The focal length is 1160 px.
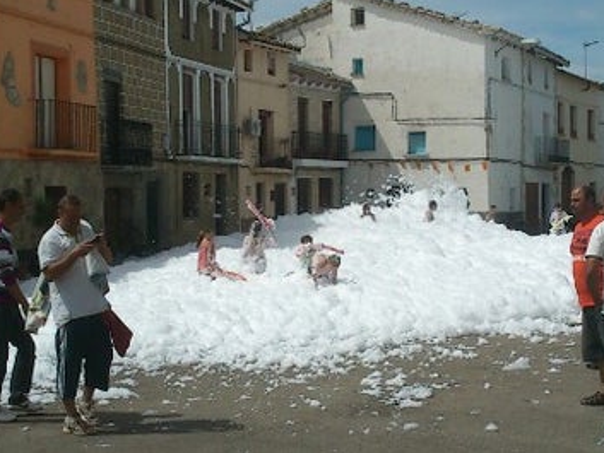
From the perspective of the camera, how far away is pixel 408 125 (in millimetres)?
48944

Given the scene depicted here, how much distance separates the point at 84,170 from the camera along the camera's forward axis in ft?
84.4

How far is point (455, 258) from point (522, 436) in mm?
13855

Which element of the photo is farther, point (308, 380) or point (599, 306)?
point (308, 380)

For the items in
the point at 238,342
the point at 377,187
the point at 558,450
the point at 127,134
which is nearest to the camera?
the point at 558,450

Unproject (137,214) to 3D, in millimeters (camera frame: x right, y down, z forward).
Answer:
(-4070, -298, 29227)

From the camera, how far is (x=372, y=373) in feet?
35.3

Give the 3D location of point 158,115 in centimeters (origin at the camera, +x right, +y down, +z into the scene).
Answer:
(-369, -286, 3027)

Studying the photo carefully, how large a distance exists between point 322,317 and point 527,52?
130 feet

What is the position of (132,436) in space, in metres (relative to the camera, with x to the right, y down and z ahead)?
(-1.17, 1.46, 8.14)

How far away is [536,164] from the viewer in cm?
5358

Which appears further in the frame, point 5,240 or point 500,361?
point 500,361

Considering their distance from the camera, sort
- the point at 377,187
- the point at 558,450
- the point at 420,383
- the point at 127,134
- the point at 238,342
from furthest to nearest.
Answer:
1. the point at 377,187
2. the point at 127,134
3. the point at 238,342
4. the point at 420,383
5. the point at 558,450

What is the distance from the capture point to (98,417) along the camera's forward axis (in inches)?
349

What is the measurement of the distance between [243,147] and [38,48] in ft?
51.1

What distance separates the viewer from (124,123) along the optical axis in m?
27.7

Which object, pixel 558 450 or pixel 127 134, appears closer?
pixel 558 450

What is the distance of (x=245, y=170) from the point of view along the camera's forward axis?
129ft

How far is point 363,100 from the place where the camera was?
48959 mm

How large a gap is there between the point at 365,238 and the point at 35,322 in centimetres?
1905

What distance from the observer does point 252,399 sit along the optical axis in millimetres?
9580

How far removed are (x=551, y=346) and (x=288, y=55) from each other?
30939 mm

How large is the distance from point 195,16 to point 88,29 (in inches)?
280
